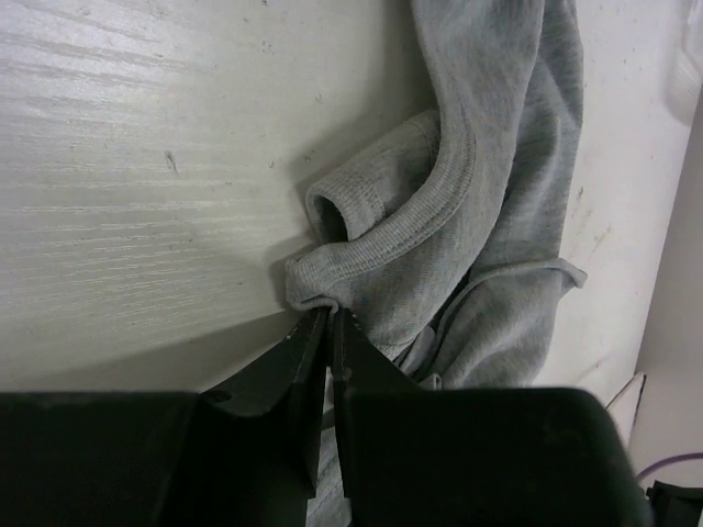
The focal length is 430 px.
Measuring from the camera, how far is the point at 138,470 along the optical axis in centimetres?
3.1

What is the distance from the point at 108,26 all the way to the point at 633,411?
0.814 m

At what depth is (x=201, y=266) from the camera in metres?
0.118

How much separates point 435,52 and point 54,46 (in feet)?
0.386

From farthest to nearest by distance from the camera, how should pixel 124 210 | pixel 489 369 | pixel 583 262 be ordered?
pixel 583 262 → pixel 489 369 → pixel 124 210

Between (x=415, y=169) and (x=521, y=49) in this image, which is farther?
(x=521, y=49)

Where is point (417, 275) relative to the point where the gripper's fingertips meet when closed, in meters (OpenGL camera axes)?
(0.029, 0.015, 0.007)

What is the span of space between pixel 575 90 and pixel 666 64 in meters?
0.291

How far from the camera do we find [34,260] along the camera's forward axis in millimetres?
91

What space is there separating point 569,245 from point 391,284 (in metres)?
0.237

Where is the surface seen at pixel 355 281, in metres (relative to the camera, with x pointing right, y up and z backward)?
(0.004, -0.004, -0.143)

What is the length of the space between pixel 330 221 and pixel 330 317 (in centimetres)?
3.2

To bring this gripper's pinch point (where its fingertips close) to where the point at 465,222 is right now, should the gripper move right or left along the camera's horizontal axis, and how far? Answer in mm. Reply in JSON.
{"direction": "right", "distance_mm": 46}

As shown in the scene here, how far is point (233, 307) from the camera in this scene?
0.128 m

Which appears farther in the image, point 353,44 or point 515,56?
point 515,56

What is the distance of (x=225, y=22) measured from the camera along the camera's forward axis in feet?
0.355

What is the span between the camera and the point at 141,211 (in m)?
0.104

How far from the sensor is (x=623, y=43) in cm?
31.3

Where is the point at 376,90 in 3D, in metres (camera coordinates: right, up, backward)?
(0.012, 0.063, -0.149)

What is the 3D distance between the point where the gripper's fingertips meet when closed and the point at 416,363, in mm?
57

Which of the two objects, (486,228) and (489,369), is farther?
(489,369)

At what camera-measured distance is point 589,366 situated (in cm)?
44.9

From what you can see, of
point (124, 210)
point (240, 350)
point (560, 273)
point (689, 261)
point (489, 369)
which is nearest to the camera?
point (124, 210)

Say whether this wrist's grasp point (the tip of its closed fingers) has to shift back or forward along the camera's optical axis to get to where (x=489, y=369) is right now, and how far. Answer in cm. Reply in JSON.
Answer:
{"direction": "forward", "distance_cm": 5.3}

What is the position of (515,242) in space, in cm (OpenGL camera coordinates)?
(8.4, 1.4, -20.9)

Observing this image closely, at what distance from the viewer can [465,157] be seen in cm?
14.0

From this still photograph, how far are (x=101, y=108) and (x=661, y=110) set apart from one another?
1.712 ft
